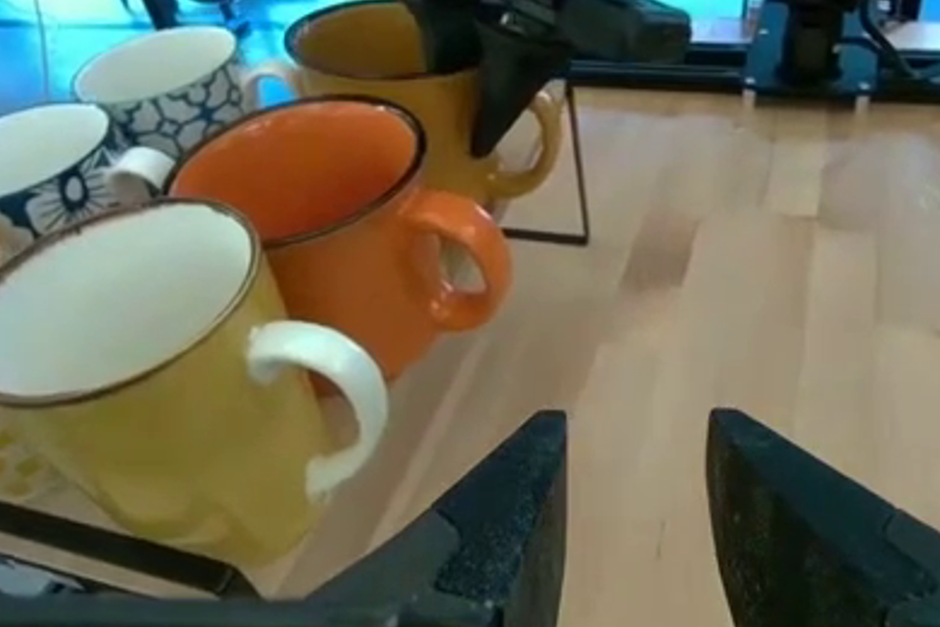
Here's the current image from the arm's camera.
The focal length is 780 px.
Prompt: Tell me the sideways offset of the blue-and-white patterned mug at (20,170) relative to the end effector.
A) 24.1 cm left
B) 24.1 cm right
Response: A) 24.1 cm left

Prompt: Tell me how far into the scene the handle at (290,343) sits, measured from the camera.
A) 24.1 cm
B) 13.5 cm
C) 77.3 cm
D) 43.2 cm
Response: A) 24.1 cm

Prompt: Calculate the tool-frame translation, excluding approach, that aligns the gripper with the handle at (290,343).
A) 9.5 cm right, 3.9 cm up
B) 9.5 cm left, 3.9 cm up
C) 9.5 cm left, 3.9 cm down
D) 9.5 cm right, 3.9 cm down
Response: C) 9.5 cm left, 3.9 cm down

